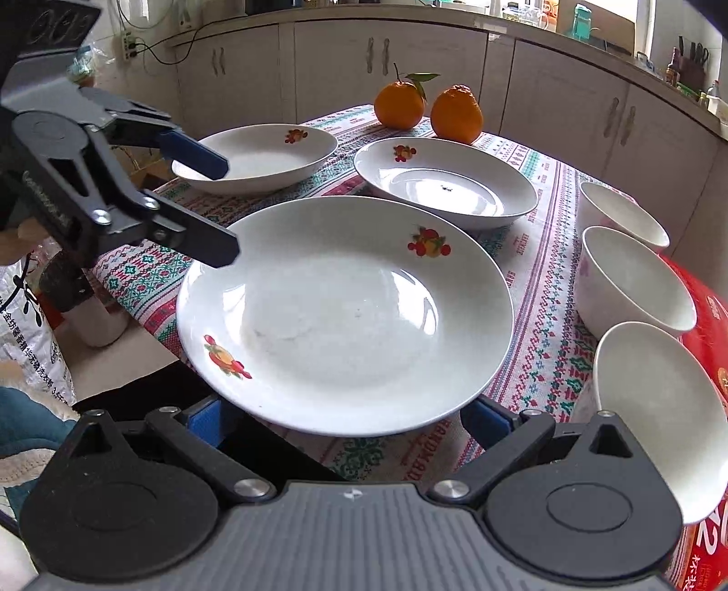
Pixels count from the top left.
> How far from the camera would you say the spot at pixel 488,373 is in inches?
5.1 inches
> Is the spot at pixel 126,105 at less than 3 inches from the camera? (Y/N)
N
> How far from the camera would you say the spot at pixel 69,247 is in inches?
3.0 inches
> What's the range from the camera to the spot at pixel 125,229 in inches?
3.7 inches
